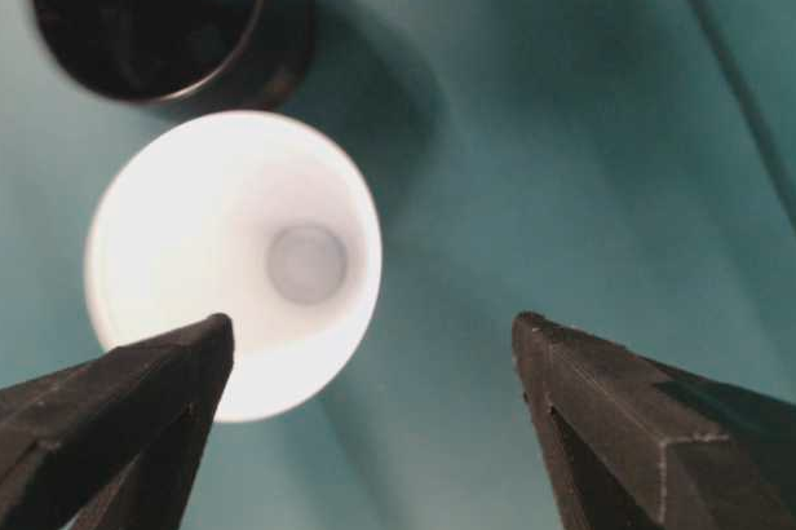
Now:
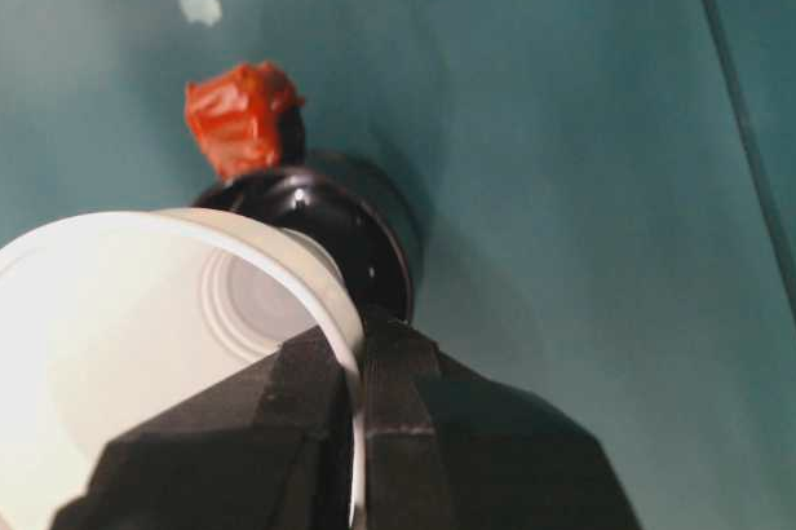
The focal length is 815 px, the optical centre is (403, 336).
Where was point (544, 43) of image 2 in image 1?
out of view
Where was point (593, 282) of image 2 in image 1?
[501, 29]
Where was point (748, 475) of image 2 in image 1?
[711, 236]
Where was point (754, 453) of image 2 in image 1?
[712, 208]
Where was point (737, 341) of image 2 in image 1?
[668, 76]
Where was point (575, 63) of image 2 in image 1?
out of view
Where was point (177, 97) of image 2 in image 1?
out of view
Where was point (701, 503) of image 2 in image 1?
[662, 278]
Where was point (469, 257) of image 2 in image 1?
[369, 20]
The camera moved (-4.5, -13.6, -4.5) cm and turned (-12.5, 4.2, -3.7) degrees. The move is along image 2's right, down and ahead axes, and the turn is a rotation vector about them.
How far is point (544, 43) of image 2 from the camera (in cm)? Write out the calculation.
Same point in image 1: out of view, so can't triangulate
Estimated depth ≈ 26.2 cm
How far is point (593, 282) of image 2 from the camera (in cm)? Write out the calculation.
Same point in image 1: (501, 29)
Lens distortion: small
Without the rotation = (501, 29) rotated by (12.5, -4.2, 3.7) degrees = (476, -186)
Shift in y = -186 - 282 = -468 px
Pixels from centre = -186 - 336 = -522 px
Depth = (focal length · move down - pixels from centre · move ahead) / shift = (815 · (-13.6) - (-522) · (-4.5)) / (-468) = (-11084 - 2349) / (-468) = -13433 / (-468) = 28.7 cm
